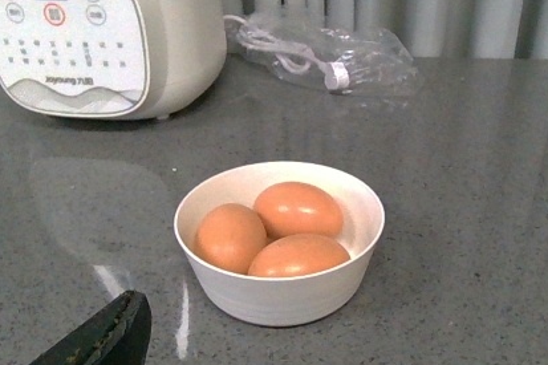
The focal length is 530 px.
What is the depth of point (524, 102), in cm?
57.9
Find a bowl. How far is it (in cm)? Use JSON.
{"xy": [303, 299], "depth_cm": 26.9}
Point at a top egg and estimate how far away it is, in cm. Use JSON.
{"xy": [291, 207], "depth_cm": 32.1}
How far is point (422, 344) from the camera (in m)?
0.279
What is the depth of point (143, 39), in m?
0.449
